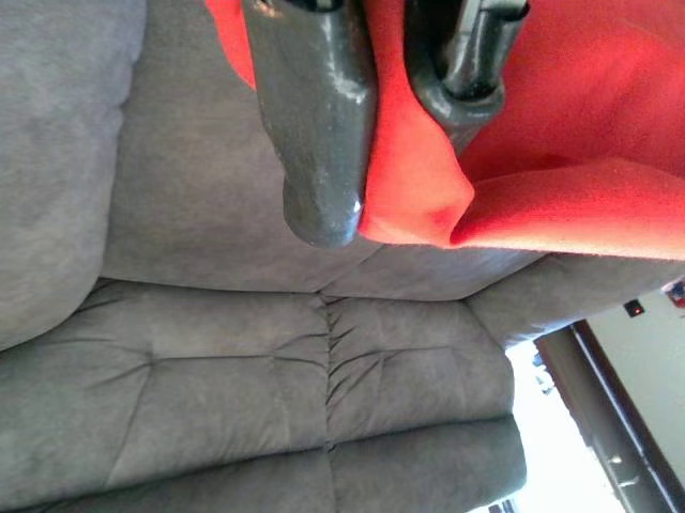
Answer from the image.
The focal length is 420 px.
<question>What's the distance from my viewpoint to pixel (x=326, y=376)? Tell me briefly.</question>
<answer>932 millimeters, roughly.</answer>
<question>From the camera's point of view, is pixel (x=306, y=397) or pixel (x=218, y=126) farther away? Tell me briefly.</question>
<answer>Pixel (x=306, y=397) lies farther out.</answer>
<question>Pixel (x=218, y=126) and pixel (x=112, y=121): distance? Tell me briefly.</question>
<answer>~108 millimeters</answer>
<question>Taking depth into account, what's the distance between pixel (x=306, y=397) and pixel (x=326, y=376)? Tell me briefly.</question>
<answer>approx 67 millimeters</answer>
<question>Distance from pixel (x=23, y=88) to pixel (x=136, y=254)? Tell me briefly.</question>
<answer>Looks like 390 millimeters.</answer>
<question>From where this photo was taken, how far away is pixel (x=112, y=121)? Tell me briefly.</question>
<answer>Depth: 376 millimeters.</answer>
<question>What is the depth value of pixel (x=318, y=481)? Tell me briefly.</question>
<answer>Pixel (x=318, y=481) sits about 850 millimeters away.</answer>
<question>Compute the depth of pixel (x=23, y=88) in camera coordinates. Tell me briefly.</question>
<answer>271 millimeters or so.</answer>
